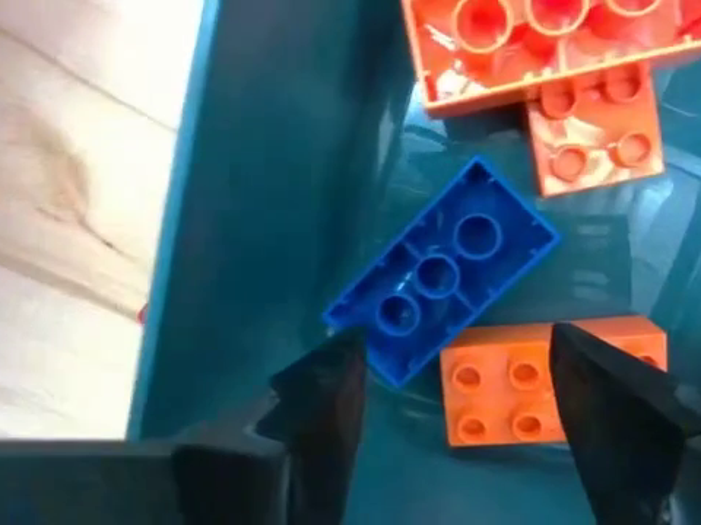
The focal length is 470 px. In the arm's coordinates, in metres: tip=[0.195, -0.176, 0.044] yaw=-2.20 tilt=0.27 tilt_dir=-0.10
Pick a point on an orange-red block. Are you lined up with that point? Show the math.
Orange-red block: pixel (595, 126)
Going straight down, the gripper lands at: (459, 321)
Gap right in the picture ~ 0.035 m
Gap up in the picture ~ 0.053 m
Picture right, in the arm's axes = (cos(yaw), sin(yaw)) = (cos(-2.20), sin(-2.20)) = (-0.589, -0.808)
Picture up, in the arm's axes = (-sin(yaw), cos(yaw)) = (0.808, -0.589)
Move = gap right * picture right + gap up * picture up = 0.035 * (-0.589, -0.808) + 0.053 * (0.808, -0.589) = (0.022, -0.059) m
Goal = tip + move = (0.195, -0.176) + (0.022, -0.059) = (0.217, -0.235) m
Length of the move = sqrt(0.022**2 + (-0.059)**2) = 0.063 m
Lined up (within 0.02 m)? 0.063 >= 0.02, so no
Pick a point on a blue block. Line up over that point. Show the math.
Blue block: pixel (478, 238)
Going straight down, the gripper lands at: (459, 321)
Gap right in the picture ~ 0.005 m
Gap up in the picture ~ 0.024 m
Picture right, in the arm's axes = (cos(yaw), sin(yaw)) = (cos(-2.20), sin(-2.20)) = (-0.589, -0.808)
Picture up, in the arm's axes = (-sin(yaw), cos(yaw)) = (0.808, -0.589)
Move = gap right * picture right + gap up * picture up = 0.005 * (-0.589, -0.808) + 0.024 * (0.808, -0.589) = (0.016, -0.018) m
Goal = tip + move = (0.195, -0.176) + (0.016, -0.018) = (0.211, -0.194) m
Length of the move = sqrt(0.016**2 + (-0.018)**2) = 0.024 m
Lined up before the move (within 0.02 m)? 0.024 >= 0.02, so no
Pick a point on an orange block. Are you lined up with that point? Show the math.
Orange block: pixel (497, 48)
Going straight down, the gripper lands at: (459, 321)
Gap right in the picture ~ 0.009 m
Gap up in the picture ~ 0.066 m
Picture right, in the arm's axes = (cos(yaw), sin(yaw)) = (cos(-2.20), sin(-2.20)) = (-0.589, -0.808)
Picture up, in the arm's axes = (-sin(yaw), cos(yaw)) = (0.808, -0.589)
Move = gap right * picture right + gap up * picture up = 0.009 * (-0.589, -0.808) + 0.066 * (0.808, -0.589) = (0.048, -0.046) m
Goal = tip + move = (0.195, -0.176) + (0.048, -0.046) = (0.243, -0.222) m
Length of the move = sqrt(0.048**2 + (-0.046)**2) = 0.066 m
Lined up (within 0.02 m)? 0.066 >= 0.02, so no
